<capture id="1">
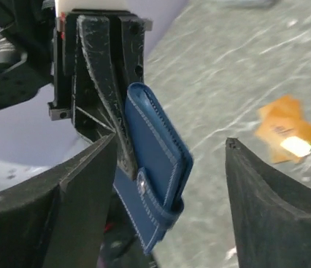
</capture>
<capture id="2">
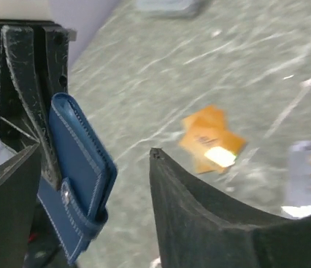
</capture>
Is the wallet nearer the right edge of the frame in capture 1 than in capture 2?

yes

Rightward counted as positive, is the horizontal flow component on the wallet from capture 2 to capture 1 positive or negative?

positive

